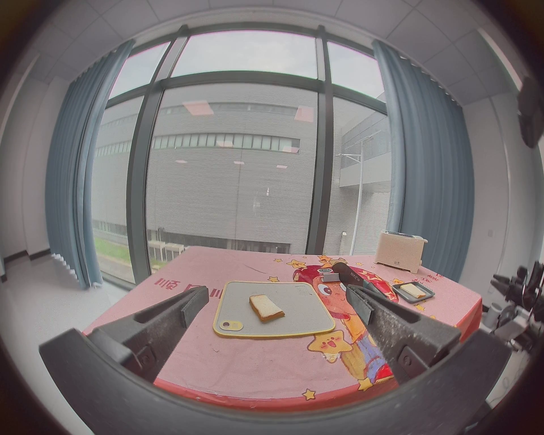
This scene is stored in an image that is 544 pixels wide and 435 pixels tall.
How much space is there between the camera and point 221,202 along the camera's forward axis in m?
1.046

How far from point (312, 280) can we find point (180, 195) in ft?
3.517

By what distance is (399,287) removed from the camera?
1.291 ft

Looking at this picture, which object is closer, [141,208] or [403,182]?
[403,182]

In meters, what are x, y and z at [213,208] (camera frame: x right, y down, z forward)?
(-0.428, -0.062, 1.049)

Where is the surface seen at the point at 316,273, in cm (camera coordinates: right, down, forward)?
(16.8, 21.3, 52.2)

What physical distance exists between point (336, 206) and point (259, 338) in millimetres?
1003

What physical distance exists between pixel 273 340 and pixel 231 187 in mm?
962

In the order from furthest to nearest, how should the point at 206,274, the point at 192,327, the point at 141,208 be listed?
1. the point at 141,208
2. the point at 206,274
3. the point at 192,327

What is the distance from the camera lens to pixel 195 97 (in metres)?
0.924

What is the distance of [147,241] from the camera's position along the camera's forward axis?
1.069 m

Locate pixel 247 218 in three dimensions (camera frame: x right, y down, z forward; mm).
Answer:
(-174, 13, 1067)

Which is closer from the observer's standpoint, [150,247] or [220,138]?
[220,138]

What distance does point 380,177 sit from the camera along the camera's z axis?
1.030 meters

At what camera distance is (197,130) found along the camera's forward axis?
0.968m

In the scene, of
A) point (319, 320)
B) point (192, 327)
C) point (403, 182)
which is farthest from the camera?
point (403, 182)

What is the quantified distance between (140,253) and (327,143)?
171.8 cm

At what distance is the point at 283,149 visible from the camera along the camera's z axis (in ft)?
3.319

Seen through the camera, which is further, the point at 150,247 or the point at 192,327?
the point at 150,247

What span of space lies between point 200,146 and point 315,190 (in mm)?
917

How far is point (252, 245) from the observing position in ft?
3.591

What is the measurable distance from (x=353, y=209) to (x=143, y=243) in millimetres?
1762

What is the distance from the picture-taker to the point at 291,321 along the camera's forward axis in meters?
0.280
